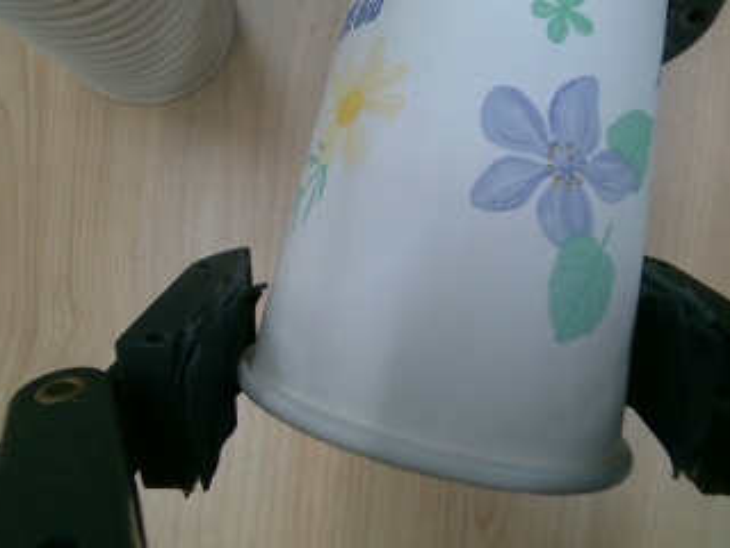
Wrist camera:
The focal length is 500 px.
Input: Tell me the distance from the viewpoint to the point at (x=17, y=261).
Output: 20.4 cm
Input: Tell me the distance from the viewpoint to the point at (x=352, y=403).
Output: 6.2 cm
Input: Tell me the distance from the viewpoint to the point at (x=690, y=512).
Output: 21.0 cm
Input: Tell me the distance from the viewpoint to the point at (x=192, y=211).
Output: 20.5 cm
Input: Tell me the distance from the viewpoint to the point at (x=151, y=174).
Output: 20.4 cm
